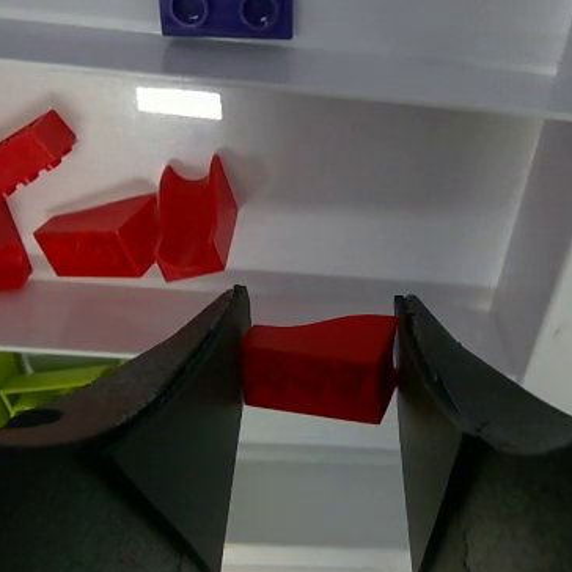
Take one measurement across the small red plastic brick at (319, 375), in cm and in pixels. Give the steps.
Actual size ≈ 2.0 cm
Edges: (319, 322), (319, 415)
Size in pixels = 415 - 322 = 93 px
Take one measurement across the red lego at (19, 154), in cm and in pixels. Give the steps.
Actual size ≈ 1.2 cm
Edges: (8, 136), (34, 177)
Size in pixels = sqrt((34 - 8)^2 + (177 - 136)^2) = 49 px
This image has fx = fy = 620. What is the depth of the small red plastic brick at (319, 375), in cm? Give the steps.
Distance from the camera = focal length * actual size / size in pixels = 620 * 2.0 / 93 = 13.3 cm
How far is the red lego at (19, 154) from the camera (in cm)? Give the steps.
Distance from the camera = focal length * actual size / size in pixels = 620 * 1.2 / 49 = 15.2 cm
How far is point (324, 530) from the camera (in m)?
0.219
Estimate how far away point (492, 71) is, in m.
0.165
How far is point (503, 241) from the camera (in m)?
0.194
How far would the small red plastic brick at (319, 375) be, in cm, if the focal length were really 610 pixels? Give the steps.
Distance from the camera = focal length * actual size / size in pixels = 610 * 2.0 / 93 = 13.1 cm
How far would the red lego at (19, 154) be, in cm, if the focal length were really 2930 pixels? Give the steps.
Distance from the camera = focal length * actual size / size in pixels = 2930 * 1.2 / 49 = 71.8 cm
